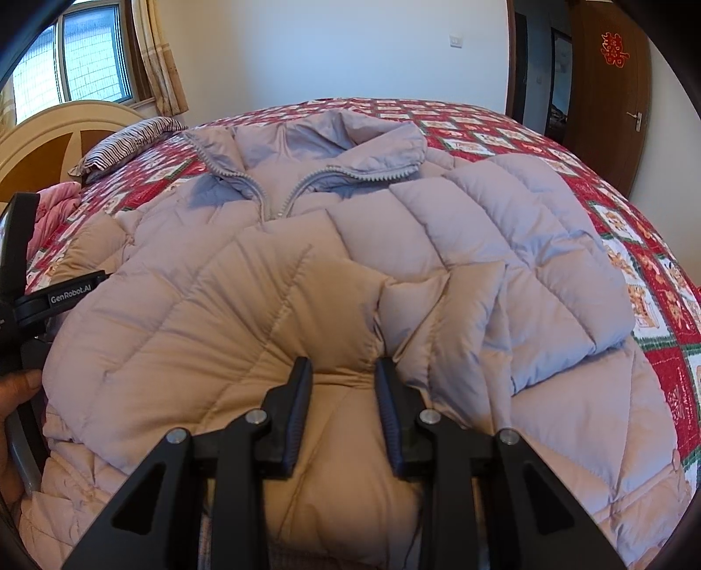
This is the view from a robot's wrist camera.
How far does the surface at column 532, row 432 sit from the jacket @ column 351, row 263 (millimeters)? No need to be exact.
about 107 mm

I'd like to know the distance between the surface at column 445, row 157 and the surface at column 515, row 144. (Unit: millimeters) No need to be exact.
about 370 mm

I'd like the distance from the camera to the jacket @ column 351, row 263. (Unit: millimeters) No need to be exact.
about 125 mm

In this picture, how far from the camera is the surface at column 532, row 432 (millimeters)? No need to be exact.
about 71 mm

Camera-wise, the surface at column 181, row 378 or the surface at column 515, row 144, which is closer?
the surface at column 181, row 378

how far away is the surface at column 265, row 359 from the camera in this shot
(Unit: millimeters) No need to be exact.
about 111 mm

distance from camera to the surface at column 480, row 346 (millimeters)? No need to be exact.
about 88 mm

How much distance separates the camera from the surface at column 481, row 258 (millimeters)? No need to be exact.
about 122 mm

